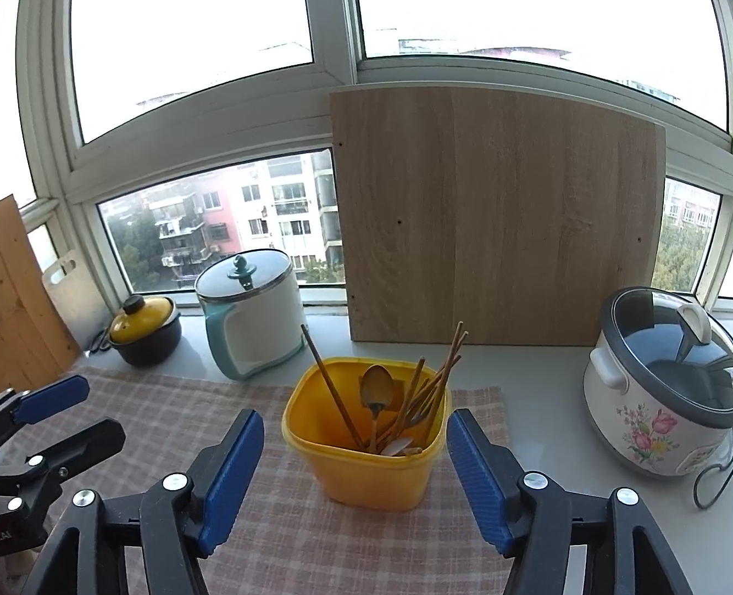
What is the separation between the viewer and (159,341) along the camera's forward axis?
0.55 meters

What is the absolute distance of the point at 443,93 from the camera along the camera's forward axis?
40.5 cm

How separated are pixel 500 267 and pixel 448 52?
375 millimetres

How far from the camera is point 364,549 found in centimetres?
28.3

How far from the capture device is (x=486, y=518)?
0.239 ft

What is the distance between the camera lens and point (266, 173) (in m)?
0.59

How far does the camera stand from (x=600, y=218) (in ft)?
1.41

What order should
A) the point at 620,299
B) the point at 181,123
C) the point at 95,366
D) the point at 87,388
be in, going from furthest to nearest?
the point at 95,366 > the point at 181,123 > the point at 620,299 > the point at 87,388

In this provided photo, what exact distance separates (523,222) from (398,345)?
0.945 feet

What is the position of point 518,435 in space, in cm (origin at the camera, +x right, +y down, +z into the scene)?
(20.4, 17.8, 38.8)

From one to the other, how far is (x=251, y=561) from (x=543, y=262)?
0.57 meters

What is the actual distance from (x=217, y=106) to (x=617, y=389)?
0.71 m

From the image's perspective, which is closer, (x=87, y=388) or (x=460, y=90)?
(x=87, y=388)

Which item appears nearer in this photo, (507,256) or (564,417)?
(564,417)

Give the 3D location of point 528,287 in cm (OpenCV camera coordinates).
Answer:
(25.9, -2.0, 49.7)

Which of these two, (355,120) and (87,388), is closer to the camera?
(87,388)

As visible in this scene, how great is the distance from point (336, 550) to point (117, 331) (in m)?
0.55

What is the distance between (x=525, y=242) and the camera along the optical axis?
1.543 ft

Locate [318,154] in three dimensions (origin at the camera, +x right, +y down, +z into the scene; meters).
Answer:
(-0.083, -0.256, 0.561)

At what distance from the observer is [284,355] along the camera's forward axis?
0.54 metres

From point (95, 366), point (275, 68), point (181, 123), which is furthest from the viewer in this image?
point (95, 366)

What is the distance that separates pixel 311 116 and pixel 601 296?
1.823 feet

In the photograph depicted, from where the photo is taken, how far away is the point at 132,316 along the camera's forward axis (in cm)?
54.1
